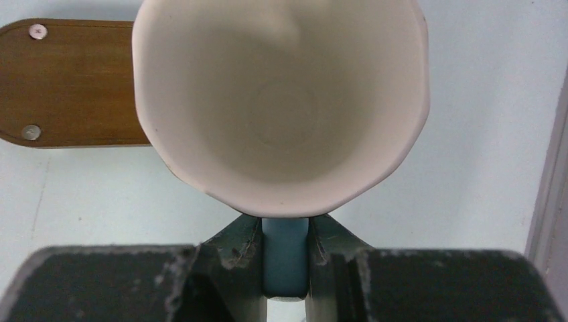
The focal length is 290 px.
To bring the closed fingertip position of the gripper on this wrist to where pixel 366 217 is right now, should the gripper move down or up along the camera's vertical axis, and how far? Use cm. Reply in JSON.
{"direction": "down", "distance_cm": 3.5}

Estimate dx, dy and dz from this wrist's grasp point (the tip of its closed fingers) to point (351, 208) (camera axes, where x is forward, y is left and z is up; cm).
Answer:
(11.9, -6.2, -2.6)

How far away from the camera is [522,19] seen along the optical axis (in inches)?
12.22

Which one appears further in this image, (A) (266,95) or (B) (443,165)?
(B) (443,165)

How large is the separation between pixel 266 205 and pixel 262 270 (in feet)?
0.06

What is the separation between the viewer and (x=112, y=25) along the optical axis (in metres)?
0.23

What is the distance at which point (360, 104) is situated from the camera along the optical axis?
0.11m

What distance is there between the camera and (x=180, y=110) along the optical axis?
92 mm

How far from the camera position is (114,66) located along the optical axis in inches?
8.89

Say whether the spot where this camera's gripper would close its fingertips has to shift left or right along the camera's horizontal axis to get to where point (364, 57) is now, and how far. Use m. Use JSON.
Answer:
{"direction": "right", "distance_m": 0.028}

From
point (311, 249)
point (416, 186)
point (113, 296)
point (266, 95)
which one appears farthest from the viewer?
point (416, 186)

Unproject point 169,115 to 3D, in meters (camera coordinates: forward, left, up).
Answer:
(0.087, 0.035, 0.014)

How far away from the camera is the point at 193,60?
95mm

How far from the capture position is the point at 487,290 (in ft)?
0.10

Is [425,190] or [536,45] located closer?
[425,190]

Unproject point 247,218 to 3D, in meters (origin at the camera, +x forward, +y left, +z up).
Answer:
(0.102, 0.014, -0.020)

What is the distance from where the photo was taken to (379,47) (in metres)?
0.09

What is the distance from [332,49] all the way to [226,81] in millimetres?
44

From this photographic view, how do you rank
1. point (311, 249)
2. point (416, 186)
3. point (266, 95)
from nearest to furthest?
1. point (311, 249)
2. point (266, 95)
3. point (416, 186)

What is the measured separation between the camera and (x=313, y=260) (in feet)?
0.25

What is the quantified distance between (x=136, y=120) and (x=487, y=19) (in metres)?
0.36

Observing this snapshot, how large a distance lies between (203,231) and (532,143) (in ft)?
1.13

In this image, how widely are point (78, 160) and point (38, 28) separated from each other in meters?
0.10

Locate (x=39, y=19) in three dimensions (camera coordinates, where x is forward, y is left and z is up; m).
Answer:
(0.222, 0.192, 0.111)

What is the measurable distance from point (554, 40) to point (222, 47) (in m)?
0.39

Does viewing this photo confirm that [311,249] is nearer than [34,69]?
Yes

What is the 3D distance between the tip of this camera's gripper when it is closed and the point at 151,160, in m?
0.15
